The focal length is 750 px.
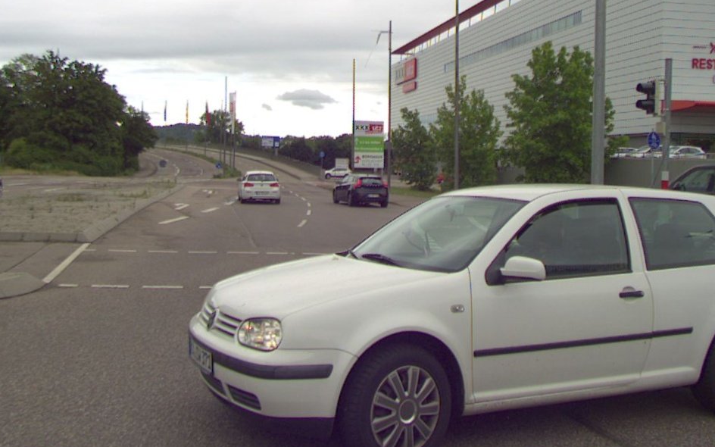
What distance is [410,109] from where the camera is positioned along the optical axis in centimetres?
6116

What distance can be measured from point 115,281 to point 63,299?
137 cm

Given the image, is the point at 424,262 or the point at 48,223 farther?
the point at 48,223

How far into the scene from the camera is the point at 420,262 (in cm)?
430

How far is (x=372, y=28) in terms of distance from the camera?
50910 millimetres

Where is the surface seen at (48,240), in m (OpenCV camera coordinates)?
(-5.88, 0.31, 14.06)

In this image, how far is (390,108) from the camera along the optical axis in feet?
169

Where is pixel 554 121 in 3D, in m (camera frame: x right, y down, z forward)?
(9.09, -4.57, 35.07)

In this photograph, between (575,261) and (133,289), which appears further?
(133,289)

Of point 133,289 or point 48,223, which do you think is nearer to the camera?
point 133,289

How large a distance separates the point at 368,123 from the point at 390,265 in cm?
6546

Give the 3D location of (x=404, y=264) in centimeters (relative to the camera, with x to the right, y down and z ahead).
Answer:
(26, 22, 433)

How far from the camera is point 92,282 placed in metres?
9.42

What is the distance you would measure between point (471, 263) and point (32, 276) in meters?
7.18

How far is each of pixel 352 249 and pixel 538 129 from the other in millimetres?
34177

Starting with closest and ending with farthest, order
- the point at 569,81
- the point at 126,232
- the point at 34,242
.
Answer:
1. the point at 34,242
2. the point at 126,232
3. the point at 569,81

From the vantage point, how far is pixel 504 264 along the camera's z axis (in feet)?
13.9

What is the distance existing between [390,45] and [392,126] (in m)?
10.6

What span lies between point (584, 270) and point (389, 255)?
1.15m

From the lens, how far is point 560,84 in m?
36.3

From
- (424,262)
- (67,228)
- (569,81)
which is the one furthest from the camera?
(569,81)

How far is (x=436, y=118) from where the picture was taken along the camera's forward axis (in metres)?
50.8

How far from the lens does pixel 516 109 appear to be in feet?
117
